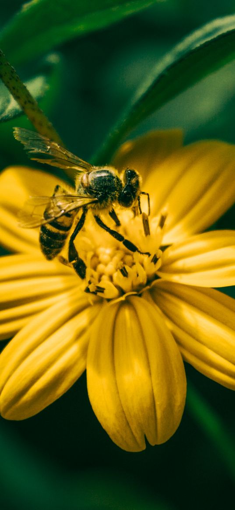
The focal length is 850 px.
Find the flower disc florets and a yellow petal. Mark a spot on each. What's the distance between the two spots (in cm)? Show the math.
Flower disc florets: at (118, 259), depth ~ 8.8 cm
Yellow petal: at (135, 374), depth ~ 7.8 cm
Gap in the image plane ~ 1.1 cm
Depth gap = 8.8 - 7.8 = 1.0 cm
Distance = sqrt(gap in the image plane**2 + depth gap**2) = sqrt(1.1**2 + 1.0**2) = 1.5 cm
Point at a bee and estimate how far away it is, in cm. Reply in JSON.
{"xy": [82, 198], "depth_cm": 8.6}
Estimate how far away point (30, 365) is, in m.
0.082
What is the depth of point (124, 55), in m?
0.115
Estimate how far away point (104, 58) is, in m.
0.116
